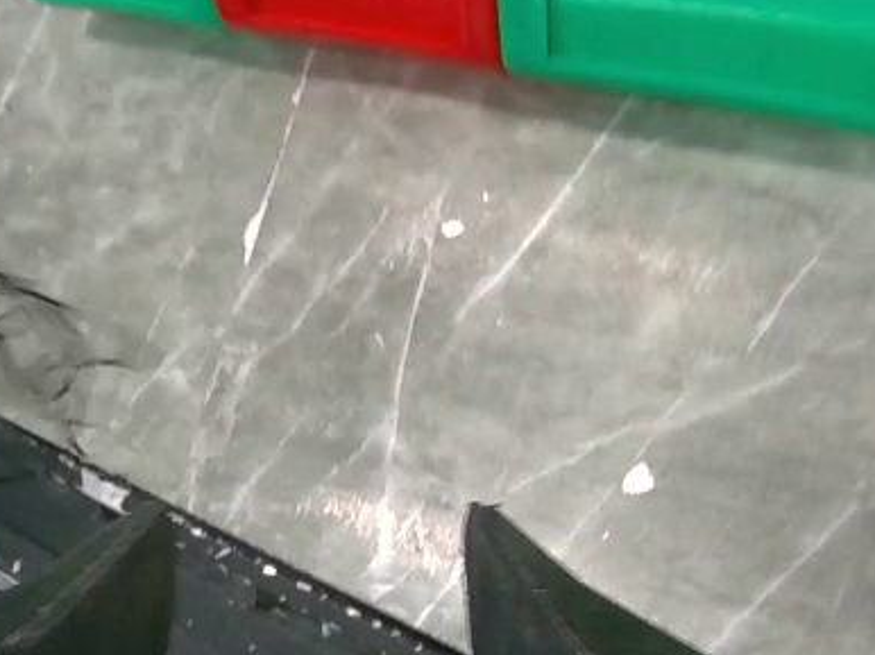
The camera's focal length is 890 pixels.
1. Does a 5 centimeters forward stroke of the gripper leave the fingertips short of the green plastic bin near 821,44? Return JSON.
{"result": true}
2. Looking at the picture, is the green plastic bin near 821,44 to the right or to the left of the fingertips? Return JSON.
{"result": "right"}
